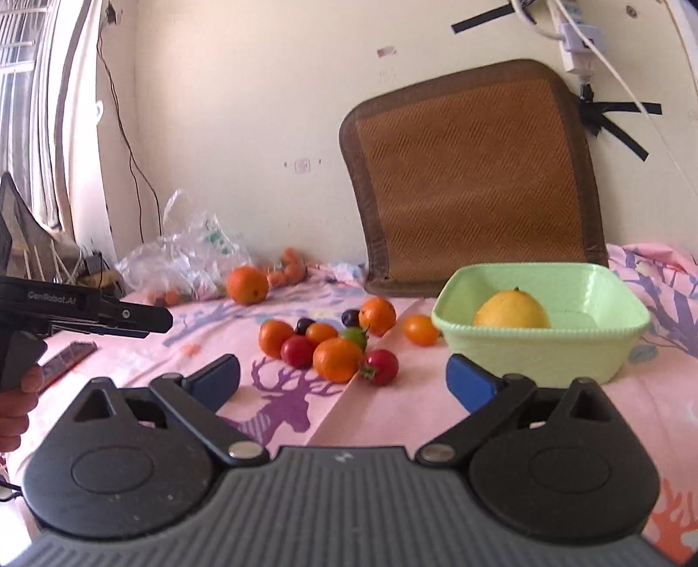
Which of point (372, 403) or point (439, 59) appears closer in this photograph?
point (372, 403)

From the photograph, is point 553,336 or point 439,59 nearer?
point 553,336

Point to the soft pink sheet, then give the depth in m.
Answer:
(393, 415), 0.213 m

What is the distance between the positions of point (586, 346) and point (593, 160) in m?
0.359

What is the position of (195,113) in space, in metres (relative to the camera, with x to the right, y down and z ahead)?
(-0.356, -0.407, 0.668)

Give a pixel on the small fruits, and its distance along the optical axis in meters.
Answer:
(336, 340), 0.269 meters

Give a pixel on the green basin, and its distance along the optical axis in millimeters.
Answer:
[541, 349], 179 millimeters

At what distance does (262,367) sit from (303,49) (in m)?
0.555

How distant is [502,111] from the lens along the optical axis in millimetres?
381

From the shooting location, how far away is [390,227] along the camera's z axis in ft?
1.744

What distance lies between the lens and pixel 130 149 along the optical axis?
30.28 inches

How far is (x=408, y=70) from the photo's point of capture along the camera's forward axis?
0.438 meters

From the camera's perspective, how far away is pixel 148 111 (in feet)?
2.442

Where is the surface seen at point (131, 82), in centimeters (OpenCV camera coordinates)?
(-65.5, -61.7, 71.9)

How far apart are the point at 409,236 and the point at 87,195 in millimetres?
970

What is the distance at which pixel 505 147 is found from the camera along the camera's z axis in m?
0.399

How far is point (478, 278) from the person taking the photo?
1.108 feet

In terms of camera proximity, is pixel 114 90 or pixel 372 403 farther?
pixel 114 90

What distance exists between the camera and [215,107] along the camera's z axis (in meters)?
0.635

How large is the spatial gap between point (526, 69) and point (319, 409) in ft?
1.654
